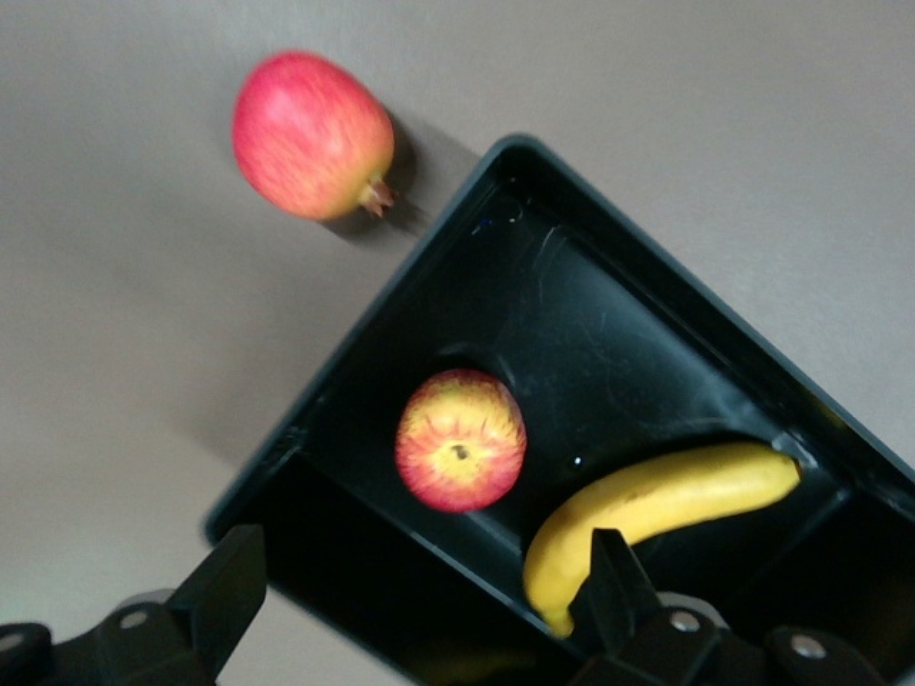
> Which side edge of the image, left or right, would the banana reach if pushed sideways along the longest route out?
(A) right
(B) left
(B)
> Suppose a caption reads 'the banana appears on the right side of the apple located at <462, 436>'. Is the caption correct?
(A) no
(B) yes
(B)
> A list of the two items meant to run from left to right was accidentally written right to left. Which item heads that mistaken list, the apple or the pinkish-red round fruit located at <312, 136>?
(A) the pinkish-red round fruit
(B) the apple
(B)
> Suppose two copies of the pinkish-red round fruit located at <312, 136> slid sideways at the same speed in opposite directions. Which way, right or left, is the one that exits the photo first going?
(A) right
(B) left
(B)
